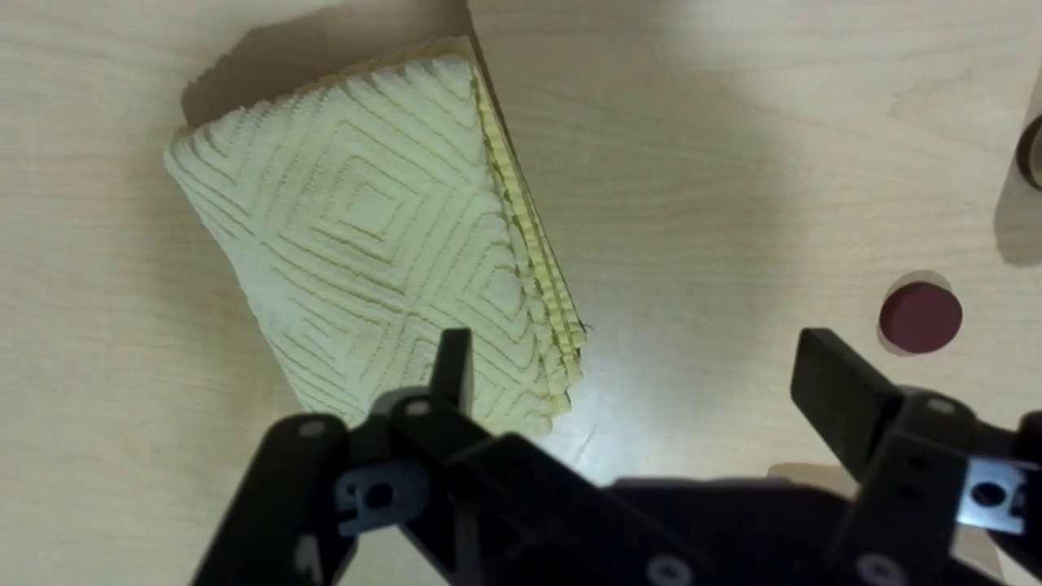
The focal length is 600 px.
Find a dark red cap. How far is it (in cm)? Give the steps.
Position in the image: (920, 318)
Opposite edges: (885, 300), (955, 335)
Apparent size = √((955 − 885)² + (335 − 300)²) = 78 px
True size ≈ 4.2 cm
Depth = focal length × true size ÷ apparent size = 600 × 4.2 ÷ 78 = 32.3 cm
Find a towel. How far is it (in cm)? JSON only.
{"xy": [357, 243], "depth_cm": 28.7}
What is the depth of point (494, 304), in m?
0.308
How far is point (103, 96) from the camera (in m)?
0.319
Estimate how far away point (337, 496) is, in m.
0.104
